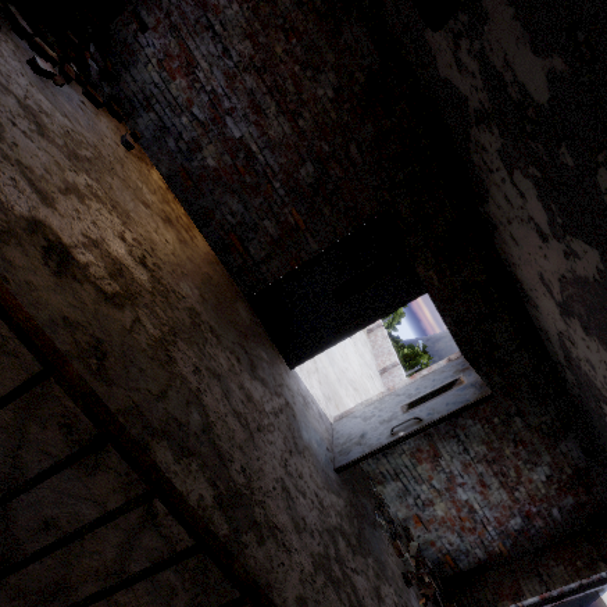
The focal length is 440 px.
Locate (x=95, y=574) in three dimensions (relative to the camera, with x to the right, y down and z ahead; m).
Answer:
(-0.94, 1.21, 1.86)

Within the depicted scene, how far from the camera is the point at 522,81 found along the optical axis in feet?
10.6

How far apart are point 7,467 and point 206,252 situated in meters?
4.27

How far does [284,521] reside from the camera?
12.1 ft

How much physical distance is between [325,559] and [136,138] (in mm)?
5257

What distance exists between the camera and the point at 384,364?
1636 cm

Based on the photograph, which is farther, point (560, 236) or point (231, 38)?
point (231, 38)

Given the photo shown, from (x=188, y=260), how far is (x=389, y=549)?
15.4 feet

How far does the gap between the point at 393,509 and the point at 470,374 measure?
2.87 m

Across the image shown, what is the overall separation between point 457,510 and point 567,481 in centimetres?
172

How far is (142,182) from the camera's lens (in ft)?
16.8

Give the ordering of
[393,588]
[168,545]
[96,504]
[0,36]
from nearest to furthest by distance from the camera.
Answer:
[96,504] < [168,545] < [0,36] < [393,588]

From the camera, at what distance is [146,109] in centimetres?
568

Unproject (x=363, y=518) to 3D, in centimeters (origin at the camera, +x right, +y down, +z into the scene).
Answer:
(77, 282, 562)

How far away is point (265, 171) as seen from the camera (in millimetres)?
5839

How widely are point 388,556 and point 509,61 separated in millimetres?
5576

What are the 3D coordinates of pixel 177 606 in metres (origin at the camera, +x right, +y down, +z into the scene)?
(-0.66, 1.57, 2.16)

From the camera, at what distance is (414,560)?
21.2 ft

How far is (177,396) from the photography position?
129 inches

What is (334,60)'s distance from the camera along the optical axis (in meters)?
5.49

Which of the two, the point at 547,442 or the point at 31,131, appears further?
the point at 547,442

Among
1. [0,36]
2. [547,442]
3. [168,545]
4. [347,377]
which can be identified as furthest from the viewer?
[347,377]

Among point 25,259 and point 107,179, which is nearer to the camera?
point 25,259
